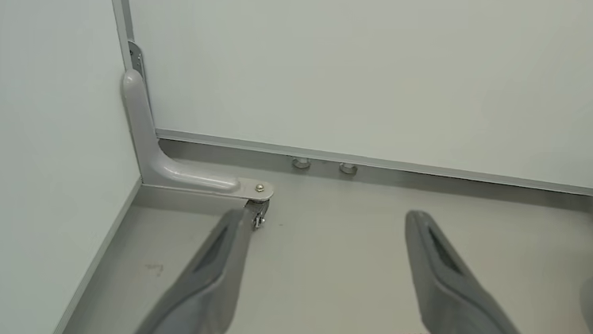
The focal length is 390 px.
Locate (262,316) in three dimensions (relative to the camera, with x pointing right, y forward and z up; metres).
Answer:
(-0.047, 0.545, -0.214)

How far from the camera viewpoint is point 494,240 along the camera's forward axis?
0.713 metres

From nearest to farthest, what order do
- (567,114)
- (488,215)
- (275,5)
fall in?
1. (275,5)
2. (567,114)
3. (488,215)

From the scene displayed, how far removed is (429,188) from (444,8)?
37.5 cm

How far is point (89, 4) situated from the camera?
42.1cm

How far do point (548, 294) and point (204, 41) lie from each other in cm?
70.9

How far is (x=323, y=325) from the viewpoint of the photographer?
54.2cm

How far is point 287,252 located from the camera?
64.0 centimetres

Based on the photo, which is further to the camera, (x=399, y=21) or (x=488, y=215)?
(x=488, y=215)

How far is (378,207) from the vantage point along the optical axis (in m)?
0.748

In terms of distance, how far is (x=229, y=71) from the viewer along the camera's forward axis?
64.5 centimetres

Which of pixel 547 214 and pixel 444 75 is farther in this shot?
pixel 547 214

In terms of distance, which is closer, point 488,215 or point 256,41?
point 256,41

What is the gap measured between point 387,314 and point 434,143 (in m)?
0.326

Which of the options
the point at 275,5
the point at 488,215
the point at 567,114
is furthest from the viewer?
the point at 488,215

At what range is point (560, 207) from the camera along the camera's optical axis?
2.661 ft

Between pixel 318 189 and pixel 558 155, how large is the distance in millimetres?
464

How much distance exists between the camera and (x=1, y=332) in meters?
0.328

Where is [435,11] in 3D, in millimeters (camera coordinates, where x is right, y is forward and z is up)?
(205, 571, 227)

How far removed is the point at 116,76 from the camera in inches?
19.77

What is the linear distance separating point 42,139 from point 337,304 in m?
0.430

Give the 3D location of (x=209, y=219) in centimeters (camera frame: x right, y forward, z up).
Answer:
(-14.7, 67.2, -9.1)

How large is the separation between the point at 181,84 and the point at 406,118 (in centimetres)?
38.8
